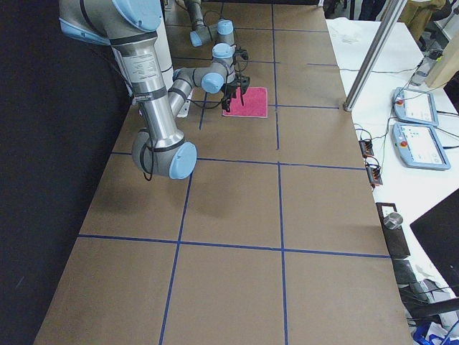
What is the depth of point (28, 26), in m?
0.790
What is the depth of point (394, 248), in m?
1.043
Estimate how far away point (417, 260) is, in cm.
108.0
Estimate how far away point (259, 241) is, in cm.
102.2
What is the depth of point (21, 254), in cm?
87.4
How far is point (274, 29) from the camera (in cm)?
192.8
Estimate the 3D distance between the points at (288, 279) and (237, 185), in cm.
42.7
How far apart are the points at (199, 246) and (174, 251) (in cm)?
9.3
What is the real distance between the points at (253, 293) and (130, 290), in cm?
42.9
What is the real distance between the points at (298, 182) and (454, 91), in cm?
151.0
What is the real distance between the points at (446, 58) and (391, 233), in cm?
122.7
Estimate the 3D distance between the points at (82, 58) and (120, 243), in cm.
77.5
